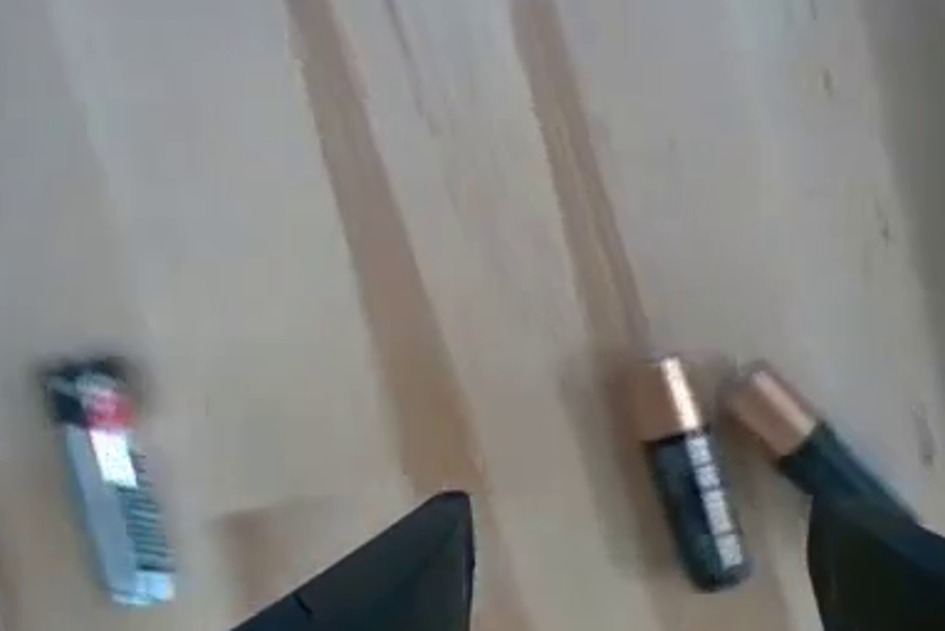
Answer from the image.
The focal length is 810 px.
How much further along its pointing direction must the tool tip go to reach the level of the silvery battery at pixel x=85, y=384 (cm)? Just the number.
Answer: 5.1
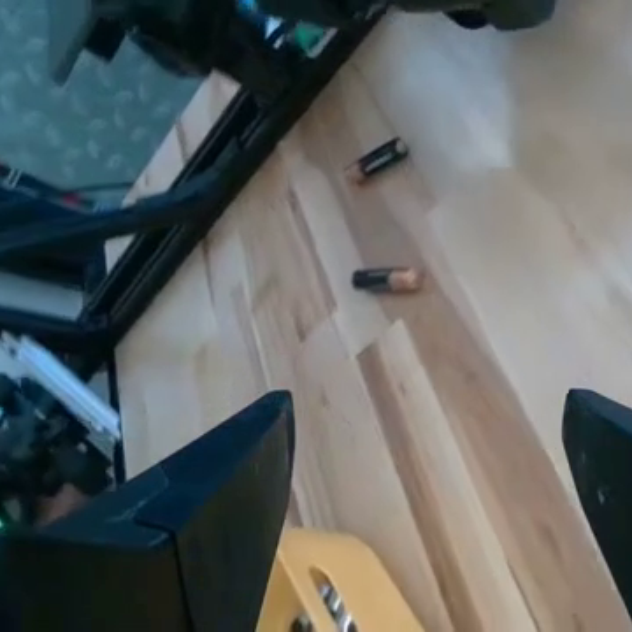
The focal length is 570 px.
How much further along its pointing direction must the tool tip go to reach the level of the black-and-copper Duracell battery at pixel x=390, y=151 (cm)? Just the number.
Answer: 29.6
